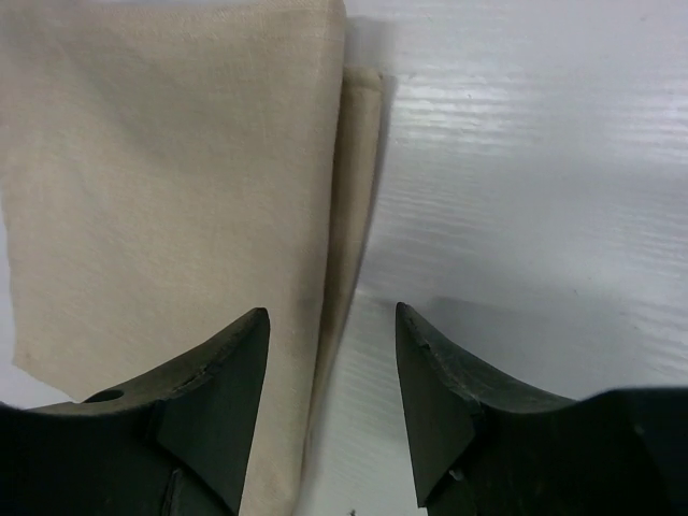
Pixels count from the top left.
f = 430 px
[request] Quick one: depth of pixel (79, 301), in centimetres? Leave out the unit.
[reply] 26.6
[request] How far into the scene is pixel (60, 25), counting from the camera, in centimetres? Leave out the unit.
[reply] 22.0
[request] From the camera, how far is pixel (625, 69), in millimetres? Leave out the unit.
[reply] 120
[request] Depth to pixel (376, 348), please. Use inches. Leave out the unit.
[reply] 7.0
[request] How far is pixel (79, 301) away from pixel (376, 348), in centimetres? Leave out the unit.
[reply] 20.3
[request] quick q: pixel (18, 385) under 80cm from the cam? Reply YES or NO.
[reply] YES
